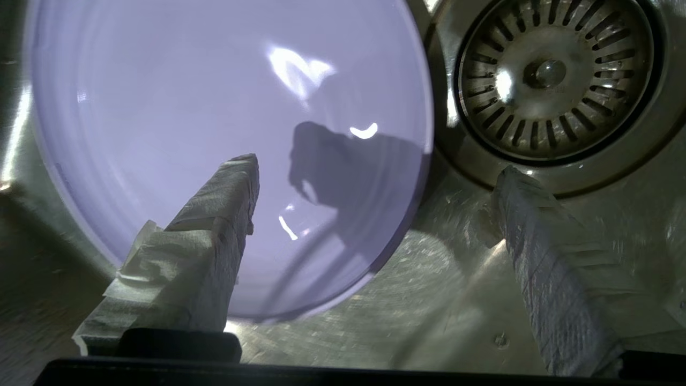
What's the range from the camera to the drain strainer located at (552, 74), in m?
0.153 m
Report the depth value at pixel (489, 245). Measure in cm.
19.2 cm
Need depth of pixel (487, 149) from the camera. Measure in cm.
16.8 cm
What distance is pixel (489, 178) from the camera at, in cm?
17.4 cm
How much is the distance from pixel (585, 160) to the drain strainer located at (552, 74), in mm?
42 mm
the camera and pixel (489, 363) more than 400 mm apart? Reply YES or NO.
NO
